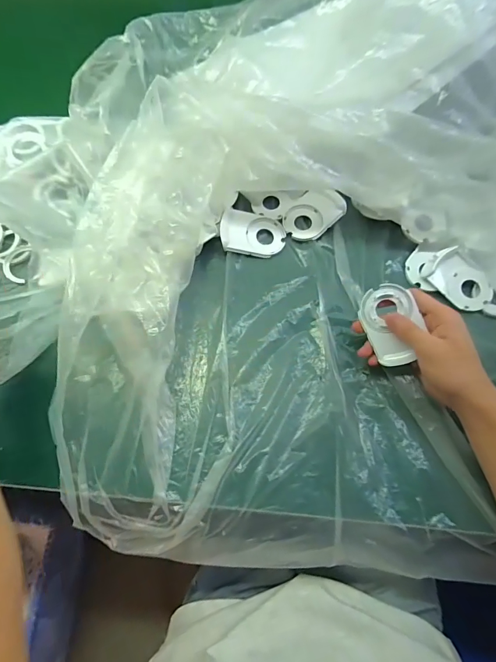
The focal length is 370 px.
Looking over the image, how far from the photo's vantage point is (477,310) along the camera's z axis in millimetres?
447

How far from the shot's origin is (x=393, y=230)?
1.593 feet

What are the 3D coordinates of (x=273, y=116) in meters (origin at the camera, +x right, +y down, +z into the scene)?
(0.027, -0.227, 0.391)

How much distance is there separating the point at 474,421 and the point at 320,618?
0.260 m

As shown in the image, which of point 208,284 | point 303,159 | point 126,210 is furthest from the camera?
point 208,284

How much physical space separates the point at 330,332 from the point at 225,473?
7.48 inches

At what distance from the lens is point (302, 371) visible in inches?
16.24

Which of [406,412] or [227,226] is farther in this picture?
[227,226]

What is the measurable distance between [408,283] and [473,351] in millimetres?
138

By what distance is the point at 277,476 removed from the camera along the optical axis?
36.4 cm

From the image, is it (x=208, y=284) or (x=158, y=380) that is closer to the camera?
(x=158, y=380)

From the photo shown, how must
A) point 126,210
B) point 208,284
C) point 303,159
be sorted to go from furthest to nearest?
1. point 208,284
2. point 303,159
3. point 126,210

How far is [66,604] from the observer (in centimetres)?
92.4

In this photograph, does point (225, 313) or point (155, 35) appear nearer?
point (225, 313)

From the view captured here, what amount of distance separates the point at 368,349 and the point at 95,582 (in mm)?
1104

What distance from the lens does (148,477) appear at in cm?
36.4

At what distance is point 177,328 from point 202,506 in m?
0.188

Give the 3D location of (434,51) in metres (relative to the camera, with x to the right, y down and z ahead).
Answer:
(0.200, -0.300, 0.395)

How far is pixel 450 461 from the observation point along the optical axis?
0.376 m

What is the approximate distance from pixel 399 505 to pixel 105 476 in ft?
0.946

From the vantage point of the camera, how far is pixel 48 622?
0.854 metres

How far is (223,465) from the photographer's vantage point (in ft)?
1.209

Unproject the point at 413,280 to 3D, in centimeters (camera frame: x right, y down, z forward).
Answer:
(20.8, -6.3, 46.2)
